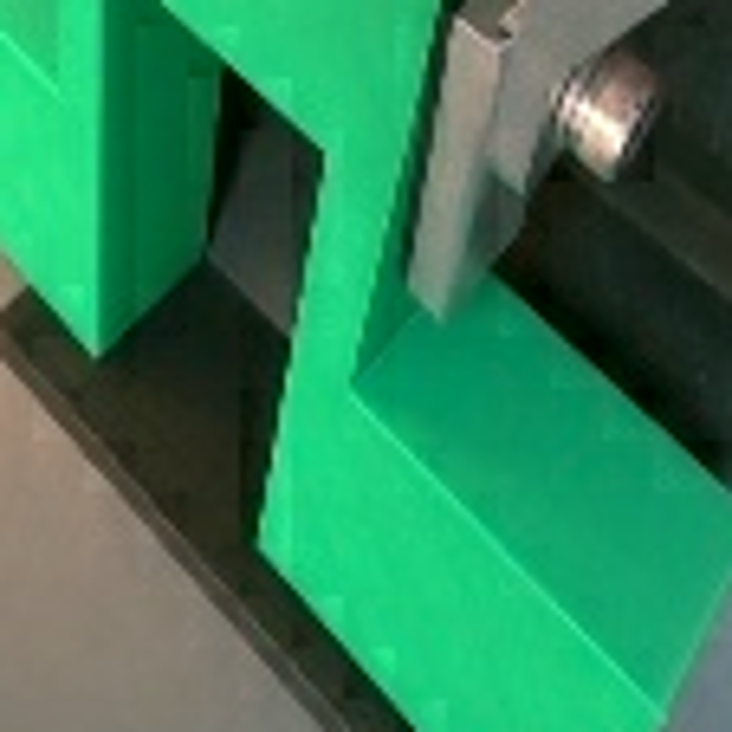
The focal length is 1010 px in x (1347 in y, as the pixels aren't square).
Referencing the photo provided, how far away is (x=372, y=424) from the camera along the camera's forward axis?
0.473 feet

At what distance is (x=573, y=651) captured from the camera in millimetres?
137

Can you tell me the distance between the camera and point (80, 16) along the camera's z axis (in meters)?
0.147

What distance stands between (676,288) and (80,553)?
0.440ft

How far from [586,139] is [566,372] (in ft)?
0.163

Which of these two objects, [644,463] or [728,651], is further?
[728,651]

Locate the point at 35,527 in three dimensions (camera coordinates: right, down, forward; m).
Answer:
(-0.078, 0.029, 0.232)

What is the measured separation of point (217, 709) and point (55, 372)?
6.9 cm

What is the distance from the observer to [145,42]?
0.157m

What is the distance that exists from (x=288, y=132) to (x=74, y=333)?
52 mm

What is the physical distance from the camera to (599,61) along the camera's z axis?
4.26 inches

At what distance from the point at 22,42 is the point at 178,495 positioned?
66 mm

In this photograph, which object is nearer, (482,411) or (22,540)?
(482,411)

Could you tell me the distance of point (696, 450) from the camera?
0.185m

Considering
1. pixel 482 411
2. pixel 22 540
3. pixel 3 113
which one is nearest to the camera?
pixel 482 411

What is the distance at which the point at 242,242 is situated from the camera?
0.205 m

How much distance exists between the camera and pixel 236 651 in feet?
0.713

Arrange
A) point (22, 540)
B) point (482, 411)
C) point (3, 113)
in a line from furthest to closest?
1. point (22, 540)
2. point (3, 113)
3. point (482, 411)

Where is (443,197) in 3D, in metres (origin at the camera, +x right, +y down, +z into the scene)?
(0.009, -0.015, 0.123)

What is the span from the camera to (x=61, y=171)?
0.553ft

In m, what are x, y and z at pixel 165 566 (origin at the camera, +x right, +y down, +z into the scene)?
(-0.045, 0.033, 0.221)

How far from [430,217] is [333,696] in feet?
0.238

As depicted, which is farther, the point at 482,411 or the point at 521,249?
the point at 521,249
